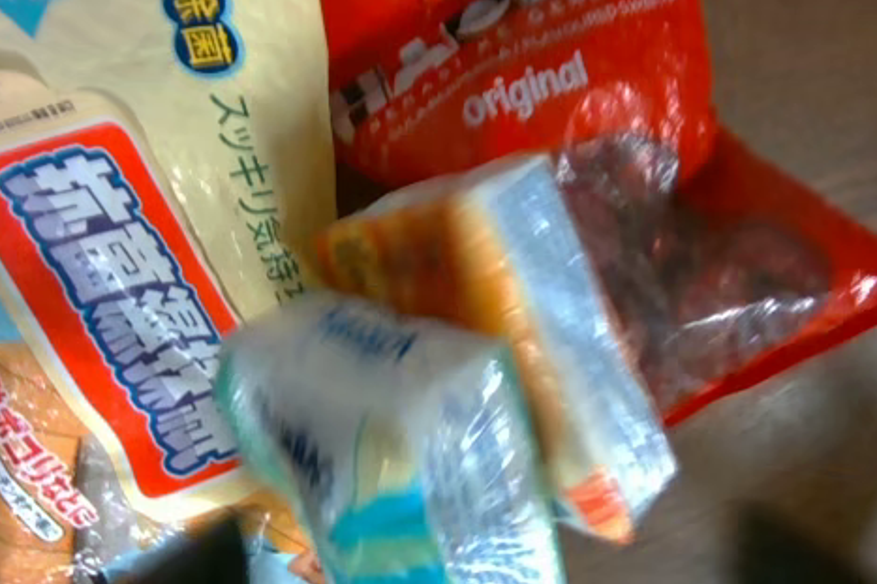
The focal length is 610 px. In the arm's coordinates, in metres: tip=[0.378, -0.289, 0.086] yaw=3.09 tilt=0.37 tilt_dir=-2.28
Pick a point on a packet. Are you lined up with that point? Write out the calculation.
Packet: at (370, 397)
Where the gripper would land: (494, 538)
Offset right in the image ≈ -0.018 m
Offset up in the image ≈ 0.023 m
Image right, in the arm's axes = (cos(yaw), sin(yaw)) = (cos(3.09), sin(3.09)) = (-0.999, 0.052)
Image up, in the arm's axes = (-sin(yaw), cos(yaw)) = (-0.052, -0.999)
Move = offset right × image right + offset up × image up = -0.018 × (-0.999, 0.052) + 0.023 × (-0.052, -0.999) = (0.017, -0.024) m
Target = tip + move = (0.378, -0.289) + (0.017, -0.024) = (0.395, -0.313) m
Distance to move = √(0.017² + (-0.024)²) = 0.029 m
Lined up (within 0.02 m)? 0.029 ≥ 0.02, so no
